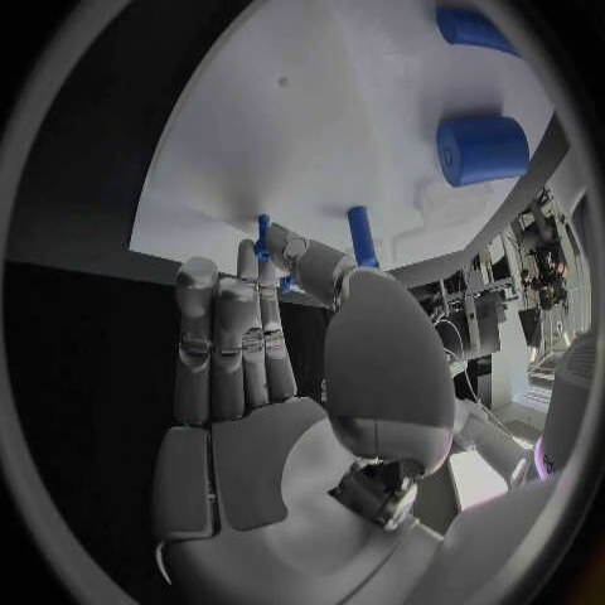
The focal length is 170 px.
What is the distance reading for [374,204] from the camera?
138mm

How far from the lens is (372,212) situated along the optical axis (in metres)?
0.148

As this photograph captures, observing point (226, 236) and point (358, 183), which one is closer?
point (358, 183)

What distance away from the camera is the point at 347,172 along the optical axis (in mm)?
103

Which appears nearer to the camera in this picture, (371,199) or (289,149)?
(289,149)

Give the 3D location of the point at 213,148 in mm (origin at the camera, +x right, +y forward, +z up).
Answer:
(-43, 67, 63)

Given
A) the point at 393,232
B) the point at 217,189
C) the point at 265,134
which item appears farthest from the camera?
the point at 393,232

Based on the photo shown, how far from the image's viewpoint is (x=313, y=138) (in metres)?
0.077

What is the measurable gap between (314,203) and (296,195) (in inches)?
0.71

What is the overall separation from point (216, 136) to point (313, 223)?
10.8 centimetres

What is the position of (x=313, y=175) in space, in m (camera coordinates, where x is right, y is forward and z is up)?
(0.010, 0.102, 0.068)

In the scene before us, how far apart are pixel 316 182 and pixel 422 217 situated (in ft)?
0.441

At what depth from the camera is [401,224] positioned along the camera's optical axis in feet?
0.551

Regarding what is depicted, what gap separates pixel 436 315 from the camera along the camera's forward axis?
3.606 feet

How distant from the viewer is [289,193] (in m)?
0.114

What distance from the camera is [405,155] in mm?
87

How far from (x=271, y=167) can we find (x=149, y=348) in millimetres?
308

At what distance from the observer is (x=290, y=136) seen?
0.243 feet

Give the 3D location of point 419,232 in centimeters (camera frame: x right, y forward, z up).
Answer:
(15.7, 18.0, 7.2)

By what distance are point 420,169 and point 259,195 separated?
0.410ft

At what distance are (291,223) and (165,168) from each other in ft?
0.351

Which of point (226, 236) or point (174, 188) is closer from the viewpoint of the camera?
point (174, 188)

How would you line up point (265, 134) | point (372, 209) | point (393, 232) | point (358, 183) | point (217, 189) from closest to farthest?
point (265, 134) → point (217, 189) → point (358, 183) → point (372, 209) → point (393, 232)
